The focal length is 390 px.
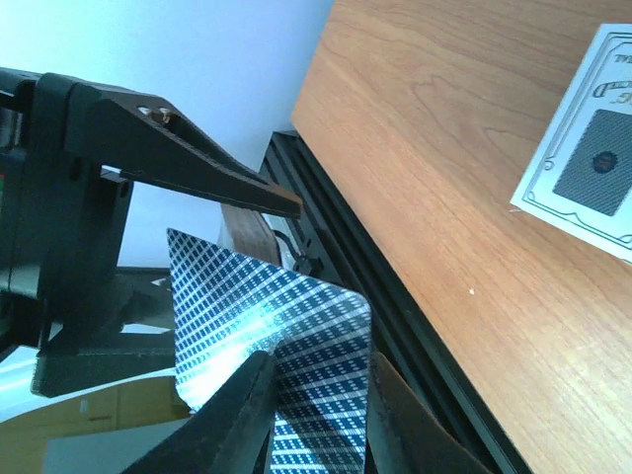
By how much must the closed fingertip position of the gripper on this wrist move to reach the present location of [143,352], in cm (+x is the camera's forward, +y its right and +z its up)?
(4.9, -6.6, -1.0)

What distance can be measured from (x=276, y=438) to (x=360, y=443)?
2.7 cm

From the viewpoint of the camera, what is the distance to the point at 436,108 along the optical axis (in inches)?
11.02

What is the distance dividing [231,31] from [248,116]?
0.11 metres

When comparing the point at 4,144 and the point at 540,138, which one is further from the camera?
the point at 540,138

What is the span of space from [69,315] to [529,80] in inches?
10.09

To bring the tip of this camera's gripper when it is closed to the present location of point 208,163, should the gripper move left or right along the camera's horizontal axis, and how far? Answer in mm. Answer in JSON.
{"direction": "left", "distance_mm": 36}

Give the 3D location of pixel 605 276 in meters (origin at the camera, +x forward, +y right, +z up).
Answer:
(0.178, 0.135, -0.019)

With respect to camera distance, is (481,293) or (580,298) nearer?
(580,298)

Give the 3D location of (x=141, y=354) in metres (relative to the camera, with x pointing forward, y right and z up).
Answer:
(0.144, -0.065, -0.044)

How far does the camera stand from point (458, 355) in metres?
0.25

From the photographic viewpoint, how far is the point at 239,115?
1.708 ft

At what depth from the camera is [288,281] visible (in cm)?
8.8

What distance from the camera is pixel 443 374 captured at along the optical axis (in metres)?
0.26

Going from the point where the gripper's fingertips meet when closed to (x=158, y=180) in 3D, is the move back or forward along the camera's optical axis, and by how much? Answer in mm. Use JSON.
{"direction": "forward", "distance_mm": 27}

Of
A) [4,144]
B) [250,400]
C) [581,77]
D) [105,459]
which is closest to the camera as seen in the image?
[250,400]

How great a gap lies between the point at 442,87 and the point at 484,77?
0.04 m

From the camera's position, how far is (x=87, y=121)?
111 millimetres

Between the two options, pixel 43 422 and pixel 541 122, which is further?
pixel 43 422

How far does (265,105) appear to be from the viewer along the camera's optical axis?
1.721ft

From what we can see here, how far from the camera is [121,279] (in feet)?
0.58

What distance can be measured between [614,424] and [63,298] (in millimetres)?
234

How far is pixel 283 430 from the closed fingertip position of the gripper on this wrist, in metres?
0.02

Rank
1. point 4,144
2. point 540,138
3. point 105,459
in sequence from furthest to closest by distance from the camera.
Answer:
point 105,459 > point 540,138 > point 4,144

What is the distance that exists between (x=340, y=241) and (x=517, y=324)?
0.20 meters

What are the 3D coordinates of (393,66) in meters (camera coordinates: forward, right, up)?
(0.327, 0.065, 0.144)

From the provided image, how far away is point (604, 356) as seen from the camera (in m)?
0.18
